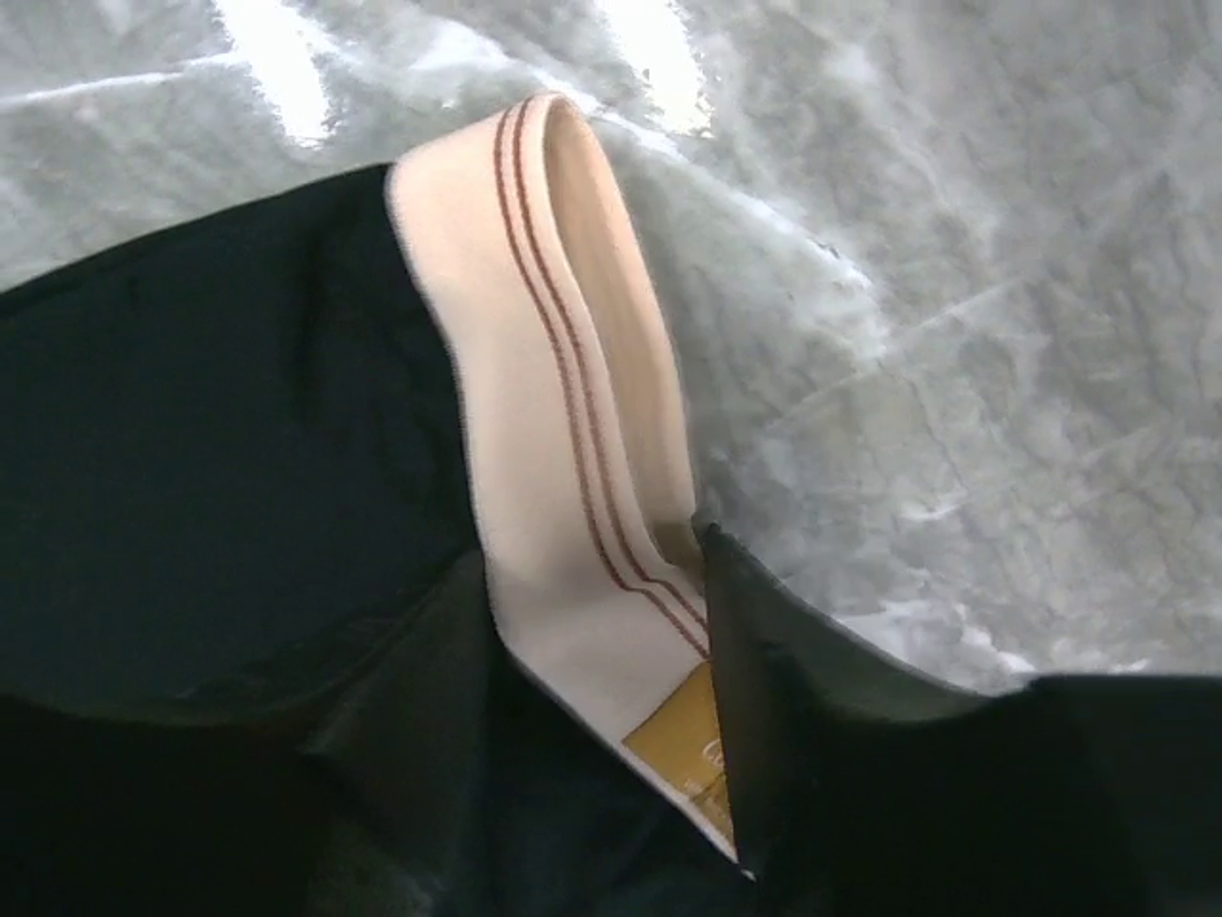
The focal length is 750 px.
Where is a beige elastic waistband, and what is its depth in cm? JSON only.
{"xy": [554, 381], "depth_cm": 12.3}
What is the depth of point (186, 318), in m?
0.133
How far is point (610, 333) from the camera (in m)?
0.123
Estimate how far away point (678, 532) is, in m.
0.137
